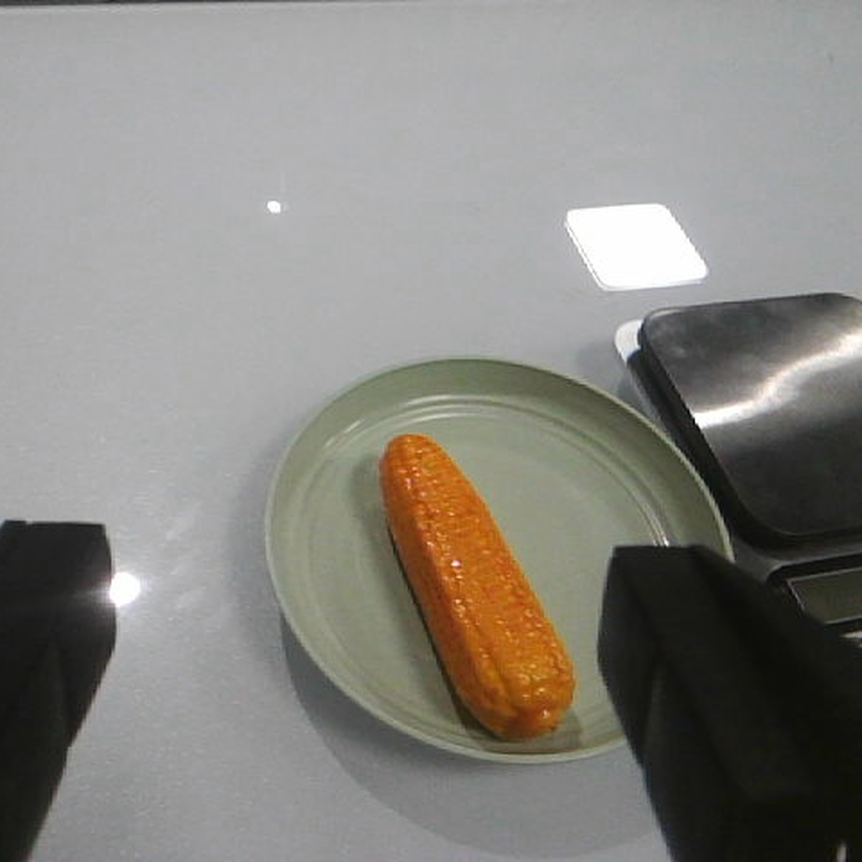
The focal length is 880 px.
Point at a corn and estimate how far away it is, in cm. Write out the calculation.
Position in the image: (498, 645)
Edges: (390, 442), (543, 733)
Size in the image = sqrt((543 - 390)**2 + (733 - 442)**2) = 329 px
True size ~ 13.0 cm
Distance = focal length * true size / size in the image = 880 * 13.0 / 329 = 34.8 cm
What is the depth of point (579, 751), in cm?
31.3
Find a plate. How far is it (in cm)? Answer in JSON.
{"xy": [577, 476], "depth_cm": 41.8}
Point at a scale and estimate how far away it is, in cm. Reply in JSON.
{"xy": [792, 399], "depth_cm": 42.1}
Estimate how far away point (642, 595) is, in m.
0.10
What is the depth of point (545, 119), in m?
0.65
